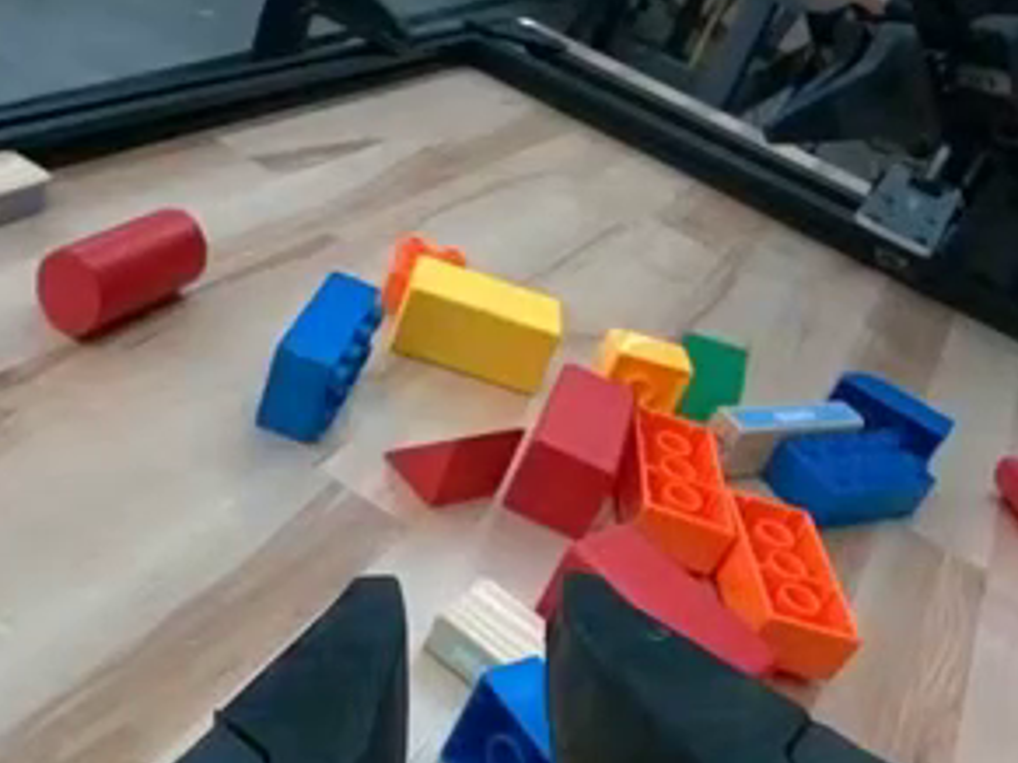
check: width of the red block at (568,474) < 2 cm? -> nope
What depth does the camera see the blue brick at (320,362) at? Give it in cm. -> 36.4 cm
